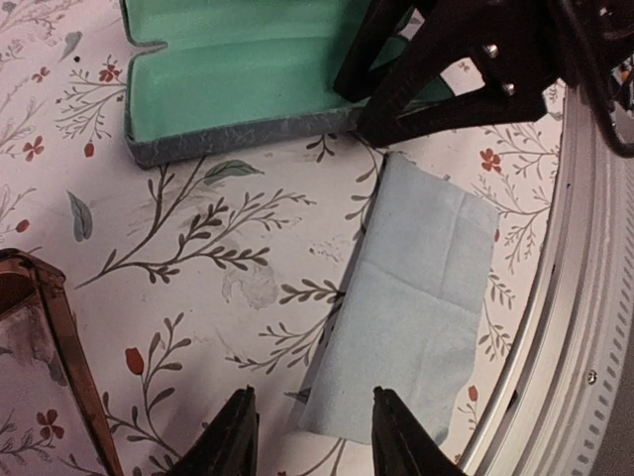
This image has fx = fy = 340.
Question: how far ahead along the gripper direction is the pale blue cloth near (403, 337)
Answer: 47 millimeters

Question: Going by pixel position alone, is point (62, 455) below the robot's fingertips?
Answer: Yes

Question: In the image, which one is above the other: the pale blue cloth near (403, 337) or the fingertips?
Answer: The pale blue cloth near (403, 337)

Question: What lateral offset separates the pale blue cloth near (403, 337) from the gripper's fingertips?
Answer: Right by 40 millimeters

